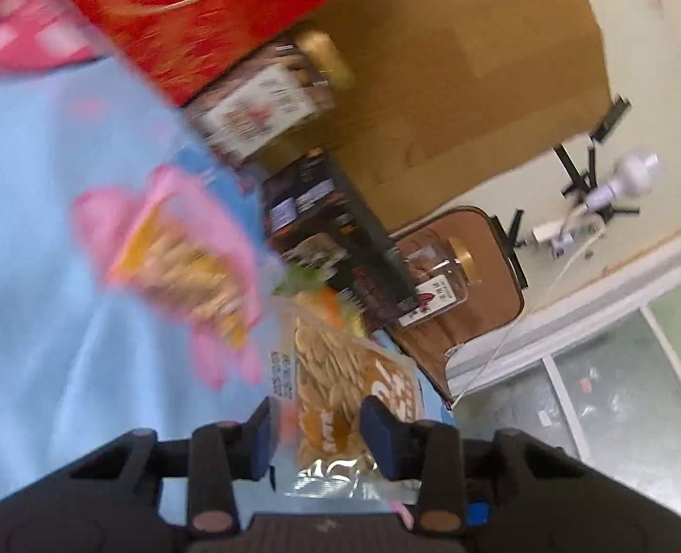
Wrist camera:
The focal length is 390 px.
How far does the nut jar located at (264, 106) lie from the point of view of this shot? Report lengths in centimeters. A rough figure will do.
Somewhere near 32 cm.
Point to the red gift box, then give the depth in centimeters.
(197, 18), 26 cm
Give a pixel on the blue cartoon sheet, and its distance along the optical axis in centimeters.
(7, 334), 10 cm
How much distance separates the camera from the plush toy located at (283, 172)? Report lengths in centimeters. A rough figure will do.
I can't answer that: there isn't a plush toy in the photo.
